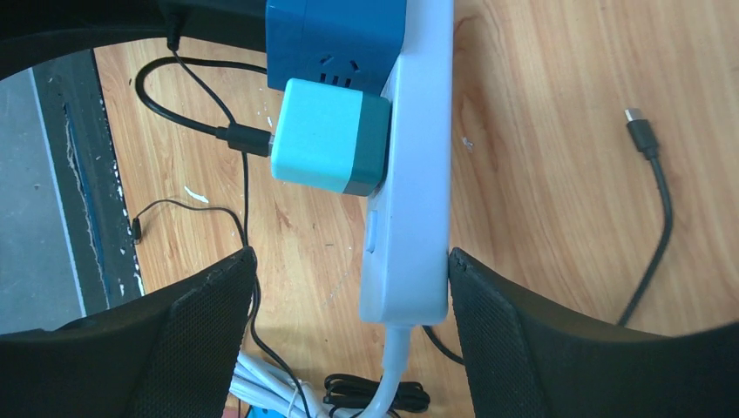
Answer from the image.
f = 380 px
the teal adapter distance from viewpoint:
17 centimetres
